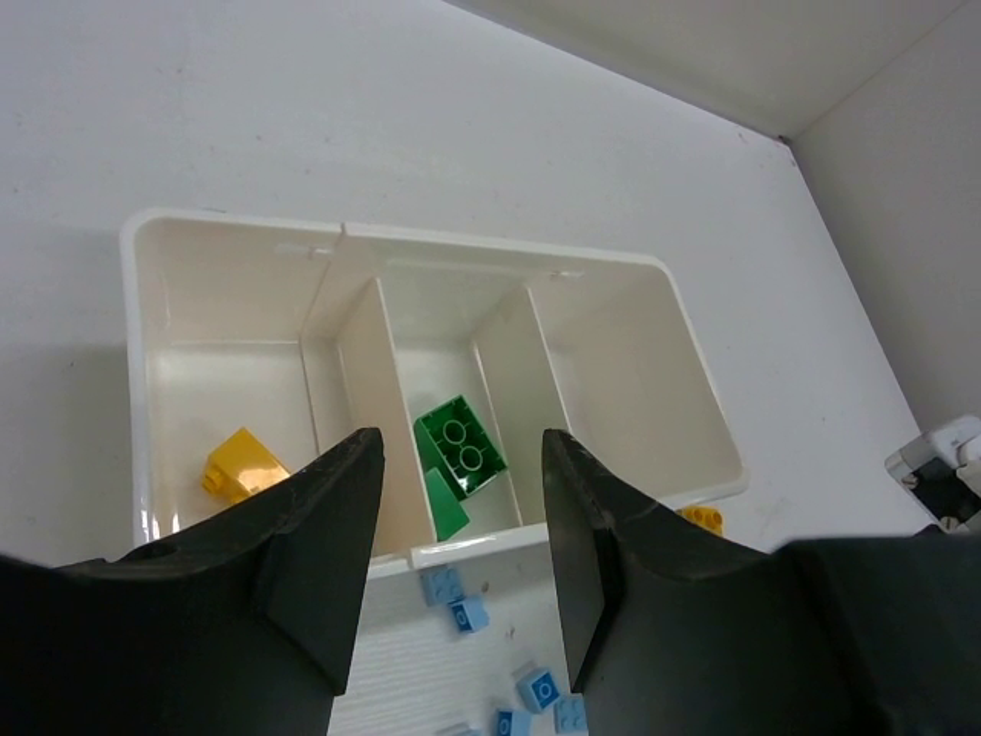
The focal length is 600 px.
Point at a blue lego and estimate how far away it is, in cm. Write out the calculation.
Location: (537, 689)
Endpoints: (530, 673), (546, 706)
Size in pixels = √((546 − 530)² + (706 − 673)²) = 37 px
Actual size ≈ 1.8 cm
Distance from the camera = focal length × actual size ÷ size in pixels = 600 × 1.8 ÷ 37 = 29.2 cm
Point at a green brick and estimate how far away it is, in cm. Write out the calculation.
Location: (454, 445)
Endpoints: (429, 412), (479, 486)
Size in pixels = √((479 − 429)² + (486 − 412)²) = 89 px
Actual size ≈ 4.7 cm
Distance from the camera = focal length × actual size ÷ size in pixels = 600 × 4.7 ÷ 89 = 31.7 cm
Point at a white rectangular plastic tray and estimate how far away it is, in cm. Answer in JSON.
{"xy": [301, 333], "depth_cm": 30.9}
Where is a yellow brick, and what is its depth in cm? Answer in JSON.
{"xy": [242, 468], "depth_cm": 24.6}
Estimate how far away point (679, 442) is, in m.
0.342
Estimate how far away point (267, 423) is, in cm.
29.2
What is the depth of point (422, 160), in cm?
42.3
